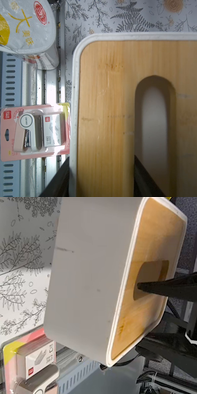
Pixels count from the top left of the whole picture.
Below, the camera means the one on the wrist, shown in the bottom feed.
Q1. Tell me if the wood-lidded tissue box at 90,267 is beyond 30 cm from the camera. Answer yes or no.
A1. No.

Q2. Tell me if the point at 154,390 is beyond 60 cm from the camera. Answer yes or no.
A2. Yes.

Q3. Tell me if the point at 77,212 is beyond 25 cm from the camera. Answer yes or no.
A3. No.

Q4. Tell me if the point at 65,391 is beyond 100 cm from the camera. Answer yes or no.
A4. No.

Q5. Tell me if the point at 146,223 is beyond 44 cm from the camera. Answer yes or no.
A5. No.

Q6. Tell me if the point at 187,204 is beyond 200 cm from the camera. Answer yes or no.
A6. No.

